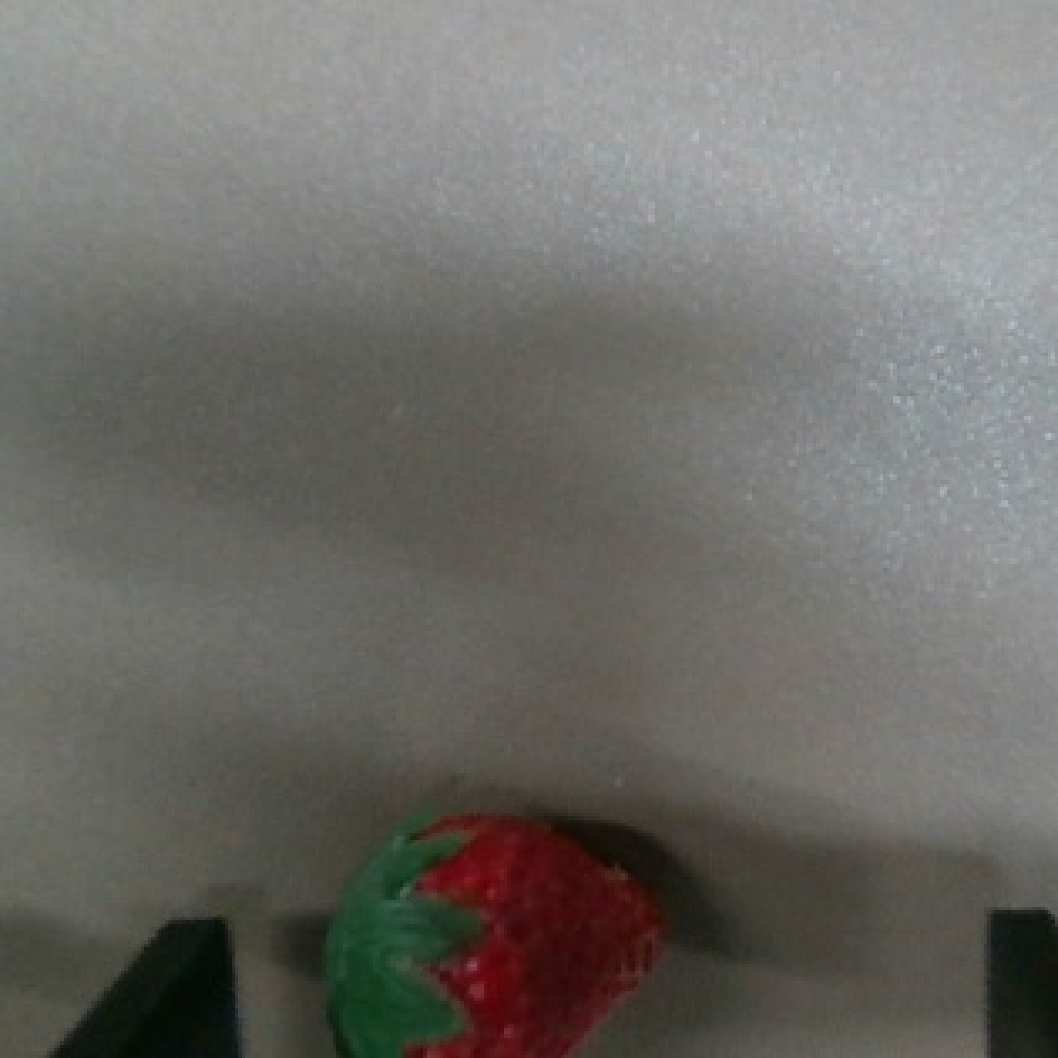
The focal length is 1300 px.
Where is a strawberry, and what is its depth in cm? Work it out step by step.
Position in the image: (498, 958)
Endpoints: (369, 859), (571, 1052)
Size in the image = √((571 - 369)² + (1052 - 859)²) = 279 px
Actual size ≈ 3.0 cm
Depth = focal length × actual size / size in the image = 1300 × 3.0 / 279 = 14.0 cm
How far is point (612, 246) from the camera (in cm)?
14.7
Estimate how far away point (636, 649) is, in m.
0.153
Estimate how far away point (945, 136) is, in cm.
14.7
